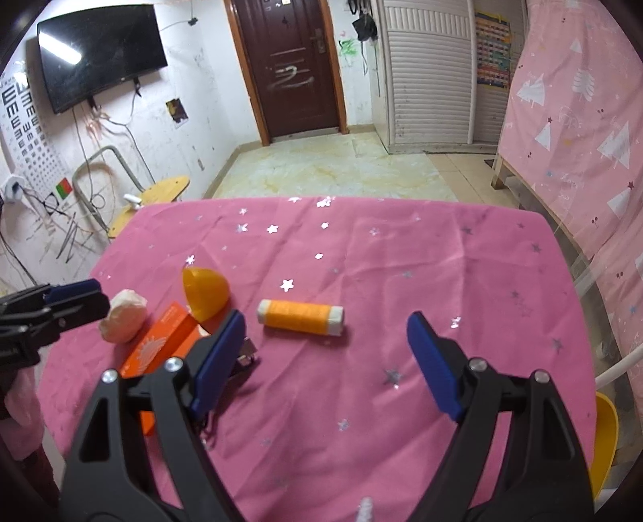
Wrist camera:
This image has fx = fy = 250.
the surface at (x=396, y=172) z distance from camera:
167.7 cm
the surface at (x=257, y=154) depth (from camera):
228.8 cm
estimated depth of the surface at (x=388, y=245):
20.0 cm
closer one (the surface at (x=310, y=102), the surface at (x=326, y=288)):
the surface at (x=326, y=288)
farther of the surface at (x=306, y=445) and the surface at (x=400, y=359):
the surface at (x=400, y=359)
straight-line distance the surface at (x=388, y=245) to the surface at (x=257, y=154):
242.6 cm
